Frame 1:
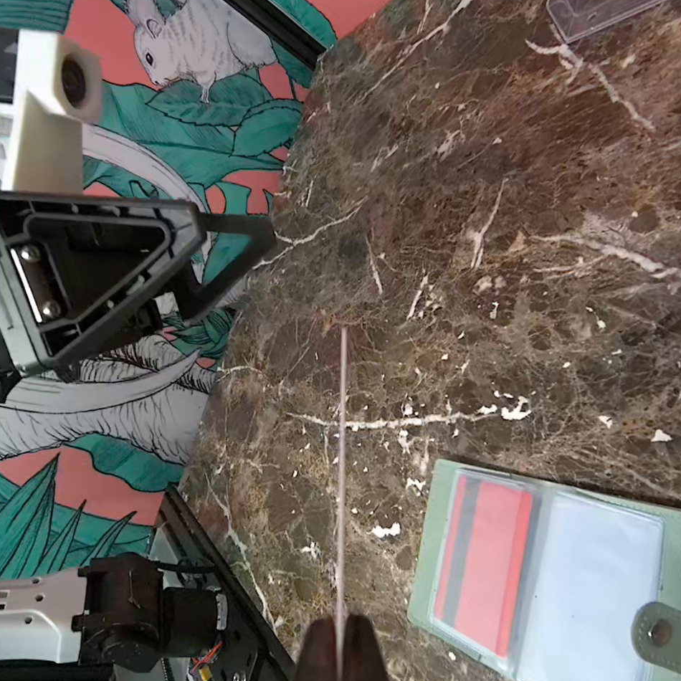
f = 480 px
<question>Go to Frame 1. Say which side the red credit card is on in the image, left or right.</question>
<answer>Right.</answer>
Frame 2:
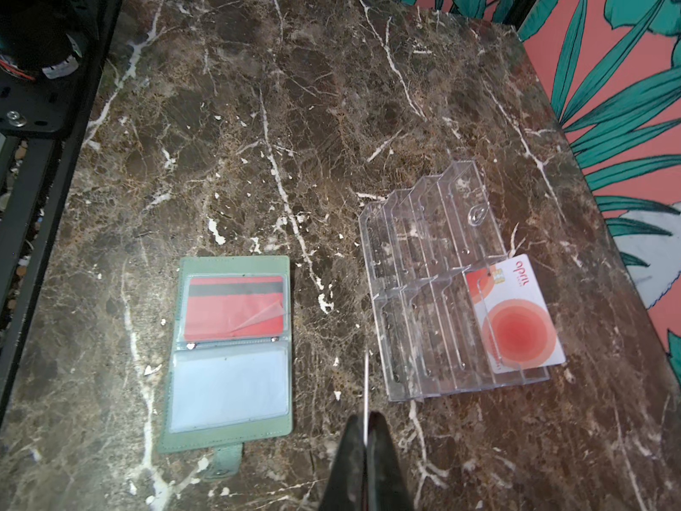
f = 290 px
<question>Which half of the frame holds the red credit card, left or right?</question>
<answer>Left.</answer>
